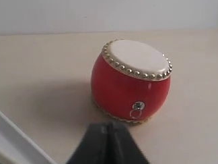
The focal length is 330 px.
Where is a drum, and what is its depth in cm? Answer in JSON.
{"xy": [130, 88], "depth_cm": 50.9}
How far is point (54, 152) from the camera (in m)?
0.461
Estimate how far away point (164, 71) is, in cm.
53.1
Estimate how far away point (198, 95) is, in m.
0.689
